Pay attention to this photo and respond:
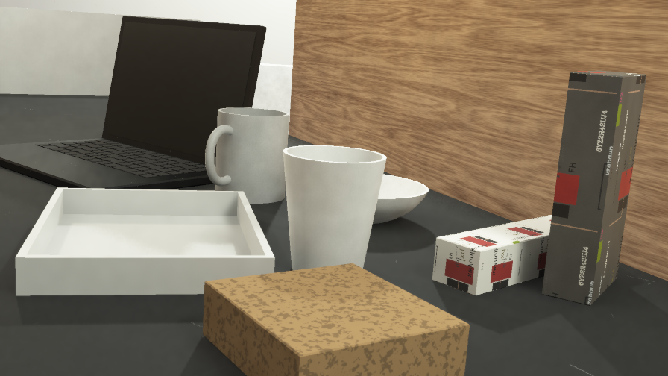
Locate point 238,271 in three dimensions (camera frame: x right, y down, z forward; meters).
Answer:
(-0.071, 0.062, 0.581)

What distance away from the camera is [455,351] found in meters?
0.451

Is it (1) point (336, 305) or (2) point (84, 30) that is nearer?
(1) point (336, 305)

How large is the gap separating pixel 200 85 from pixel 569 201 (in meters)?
0.589

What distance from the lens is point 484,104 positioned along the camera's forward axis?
4.512ft

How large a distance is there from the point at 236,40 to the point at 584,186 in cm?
55.2

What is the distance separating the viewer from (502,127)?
1.331 metres

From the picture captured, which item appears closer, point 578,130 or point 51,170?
point 578,130

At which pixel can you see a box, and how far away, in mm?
(330, 325), 435 mm

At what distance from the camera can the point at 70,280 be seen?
0.556 metres

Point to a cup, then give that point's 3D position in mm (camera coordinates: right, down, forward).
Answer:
(331, 203), at (-2, 12, 608)

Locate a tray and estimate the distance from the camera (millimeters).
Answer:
(140, 234), 713 millimeters

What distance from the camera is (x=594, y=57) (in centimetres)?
113.9

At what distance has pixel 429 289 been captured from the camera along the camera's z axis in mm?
626

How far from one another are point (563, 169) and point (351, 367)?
280 millimetres

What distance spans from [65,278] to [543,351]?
0.334 m

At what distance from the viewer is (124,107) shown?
3.798 feet

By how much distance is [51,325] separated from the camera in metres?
0.502

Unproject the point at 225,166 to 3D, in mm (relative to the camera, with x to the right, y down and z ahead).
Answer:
(-122, -24, 879)

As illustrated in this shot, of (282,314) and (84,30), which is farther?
(84,30)
